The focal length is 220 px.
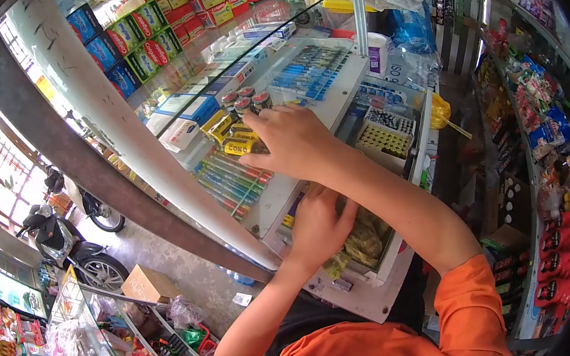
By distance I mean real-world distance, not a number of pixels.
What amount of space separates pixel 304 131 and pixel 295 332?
48.4 cm

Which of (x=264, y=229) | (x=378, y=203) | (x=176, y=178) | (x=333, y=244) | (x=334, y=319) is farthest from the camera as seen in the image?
(x=334, y=319)

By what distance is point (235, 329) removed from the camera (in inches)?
10.76

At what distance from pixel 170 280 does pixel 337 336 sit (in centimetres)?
146.1

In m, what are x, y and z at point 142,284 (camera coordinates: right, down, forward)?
(-0.903, 0.711, 1.094)

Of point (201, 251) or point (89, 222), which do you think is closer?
point (201, 251)

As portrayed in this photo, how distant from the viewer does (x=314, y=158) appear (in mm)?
249

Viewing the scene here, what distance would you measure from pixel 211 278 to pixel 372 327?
50.55 inches

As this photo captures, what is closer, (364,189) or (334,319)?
(364,189)

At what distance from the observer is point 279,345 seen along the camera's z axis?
43.0 centimetres

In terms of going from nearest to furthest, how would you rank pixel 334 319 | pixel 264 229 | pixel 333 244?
1. pixel 333 244
2. pixel 264 229
3. pixel 334 319

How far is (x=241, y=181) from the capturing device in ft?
1.169

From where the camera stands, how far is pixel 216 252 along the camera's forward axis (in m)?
0.185

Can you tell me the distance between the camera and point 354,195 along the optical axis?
0.793ft

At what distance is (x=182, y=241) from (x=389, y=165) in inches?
15.33

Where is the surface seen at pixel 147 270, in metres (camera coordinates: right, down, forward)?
(-0.975, 0.689, 1.268)

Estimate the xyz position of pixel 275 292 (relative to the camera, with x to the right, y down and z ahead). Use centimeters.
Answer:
(-1.1, 16.6, 28.8)

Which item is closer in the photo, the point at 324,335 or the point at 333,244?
the point at 333,244

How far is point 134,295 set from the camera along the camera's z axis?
3.490 ft

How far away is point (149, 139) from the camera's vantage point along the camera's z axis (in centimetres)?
12.1

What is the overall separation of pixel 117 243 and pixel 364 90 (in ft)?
7.387

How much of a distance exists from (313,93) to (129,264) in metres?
1.934

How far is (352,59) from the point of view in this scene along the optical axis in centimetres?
49.8
